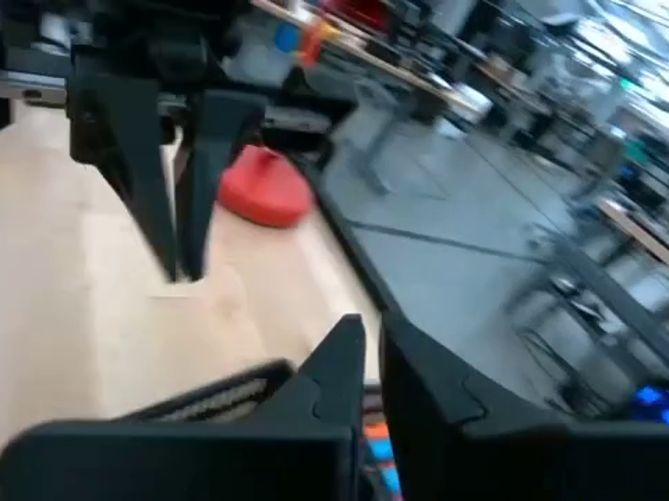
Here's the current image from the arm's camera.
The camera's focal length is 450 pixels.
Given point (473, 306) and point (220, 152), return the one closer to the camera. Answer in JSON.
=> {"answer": "point (220, 152)"}
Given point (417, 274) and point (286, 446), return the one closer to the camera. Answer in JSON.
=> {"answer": "point (286, 446)"}
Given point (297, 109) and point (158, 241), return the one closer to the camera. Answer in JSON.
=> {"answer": "point (158, 241)"}
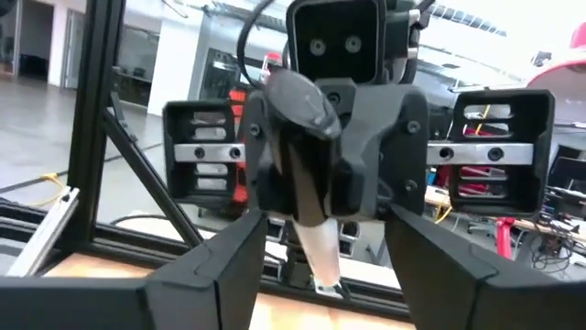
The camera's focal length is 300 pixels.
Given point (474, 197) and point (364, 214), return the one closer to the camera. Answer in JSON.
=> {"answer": "point (364, 214)"}
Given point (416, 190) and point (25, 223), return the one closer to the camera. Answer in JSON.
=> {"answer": "point (416, 190)"}
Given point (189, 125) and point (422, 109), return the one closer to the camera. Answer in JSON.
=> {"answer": "point (422, 109)"}
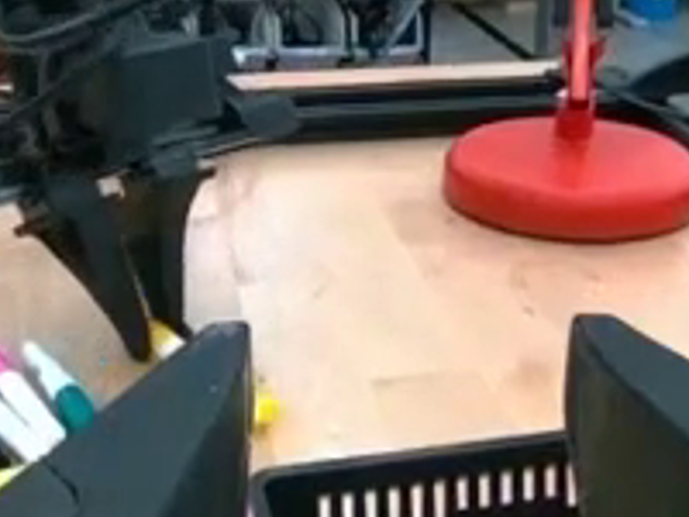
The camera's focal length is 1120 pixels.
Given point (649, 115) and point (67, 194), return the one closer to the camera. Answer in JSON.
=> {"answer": "point (67, 194)"}
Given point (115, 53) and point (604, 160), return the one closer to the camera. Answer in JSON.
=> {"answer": "point (115, 53)"}
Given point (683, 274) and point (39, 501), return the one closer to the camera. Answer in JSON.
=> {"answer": "point (39, 501)"}
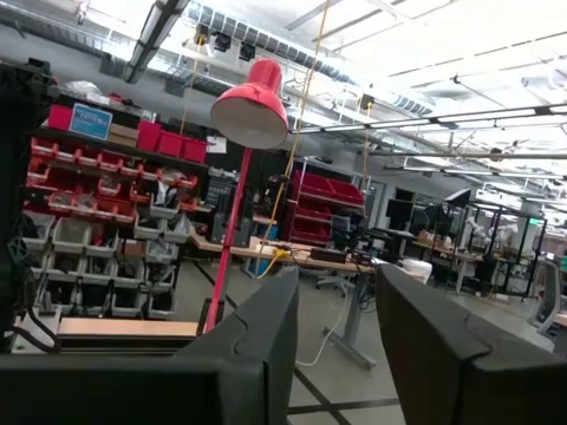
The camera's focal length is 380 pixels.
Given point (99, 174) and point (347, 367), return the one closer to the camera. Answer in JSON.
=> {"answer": "point (99, 174)"}
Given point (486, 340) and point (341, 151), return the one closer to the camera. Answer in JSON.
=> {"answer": "point (486, 340)"}
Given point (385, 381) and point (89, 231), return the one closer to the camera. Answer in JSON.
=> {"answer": "point (89, 231)"}
